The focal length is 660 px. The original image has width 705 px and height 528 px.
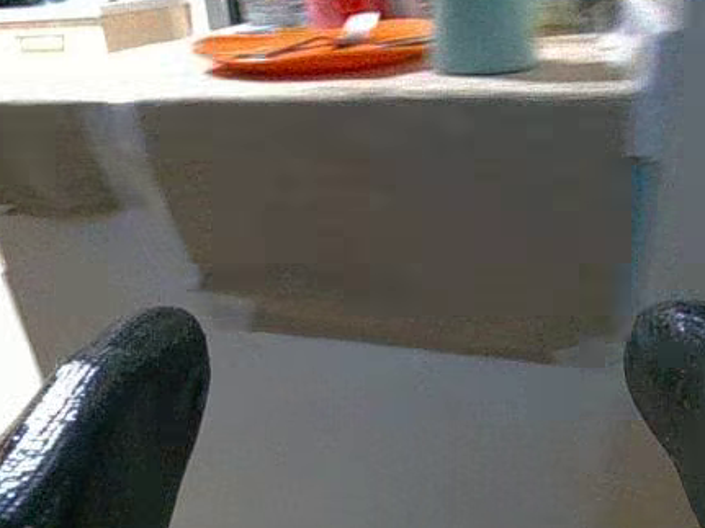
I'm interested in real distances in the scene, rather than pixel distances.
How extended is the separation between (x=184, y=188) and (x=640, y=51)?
1.032 feet

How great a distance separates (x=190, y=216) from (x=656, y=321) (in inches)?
17.15

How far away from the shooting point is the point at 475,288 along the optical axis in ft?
1.430

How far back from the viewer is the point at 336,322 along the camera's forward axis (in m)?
0.496

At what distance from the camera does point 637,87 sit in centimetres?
35.5

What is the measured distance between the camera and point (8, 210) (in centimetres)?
55.7

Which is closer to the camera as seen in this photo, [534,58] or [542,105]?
[542,105]

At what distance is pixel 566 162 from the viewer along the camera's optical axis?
0.378m

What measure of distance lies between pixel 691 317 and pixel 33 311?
62.9 centimetres

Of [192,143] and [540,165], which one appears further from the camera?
[192,143]

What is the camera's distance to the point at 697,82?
1.106 feet

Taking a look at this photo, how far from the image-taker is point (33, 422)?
0.068 m

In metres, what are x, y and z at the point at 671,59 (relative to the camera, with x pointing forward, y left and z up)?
(0.335, -0.162, 0.104)

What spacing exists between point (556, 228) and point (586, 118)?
0.220 ft

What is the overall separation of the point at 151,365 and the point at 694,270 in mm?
373

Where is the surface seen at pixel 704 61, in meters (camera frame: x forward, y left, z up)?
(0.332, -0.177, 0.102)

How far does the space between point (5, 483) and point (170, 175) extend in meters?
0.445

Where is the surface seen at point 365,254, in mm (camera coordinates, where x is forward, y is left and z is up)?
(455, -9, 6)

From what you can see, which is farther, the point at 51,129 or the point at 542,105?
the point at 51,129

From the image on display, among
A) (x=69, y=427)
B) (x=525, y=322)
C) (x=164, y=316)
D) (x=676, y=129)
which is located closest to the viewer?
(x=69, y=427)

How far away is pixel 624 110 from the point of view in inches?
13.97

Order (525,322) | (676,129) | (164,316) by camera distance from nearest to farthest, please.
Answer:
1. (164,316)
2. (676,129)
3. (525,322)

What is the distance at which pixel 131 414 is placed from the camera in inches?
2.95
